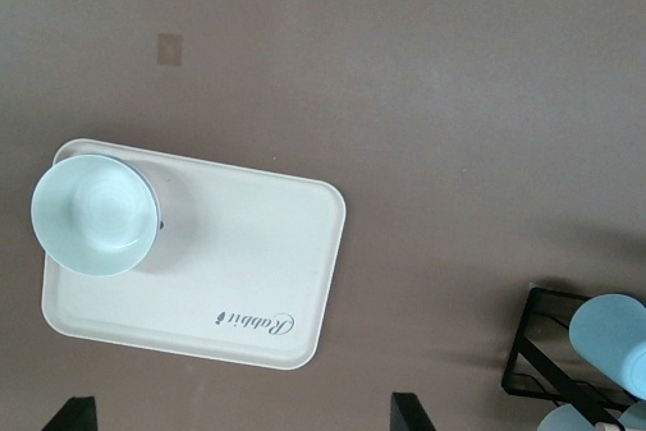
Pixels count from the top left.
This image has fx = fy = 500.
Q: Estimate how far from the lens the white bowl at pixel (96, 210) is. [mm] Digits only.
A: 511
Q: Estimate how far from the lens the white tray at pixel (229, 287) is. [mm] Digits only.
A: 549
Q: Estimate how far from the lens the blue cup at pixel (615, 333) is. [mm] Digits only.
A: 437
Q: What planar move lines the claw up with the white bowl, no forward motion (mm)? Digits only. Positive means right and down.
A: [-177, -38]
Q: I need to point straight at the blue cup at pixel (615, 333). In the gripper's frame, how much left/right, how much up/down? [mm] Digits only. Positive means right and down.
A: [311, 65]
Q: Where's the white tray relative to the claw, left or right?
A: left
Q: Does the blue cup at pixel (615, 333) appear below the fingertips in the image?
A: no
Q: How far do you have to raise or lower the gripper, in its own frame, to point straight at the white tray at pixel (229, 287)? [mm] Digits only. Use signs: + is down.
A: 49
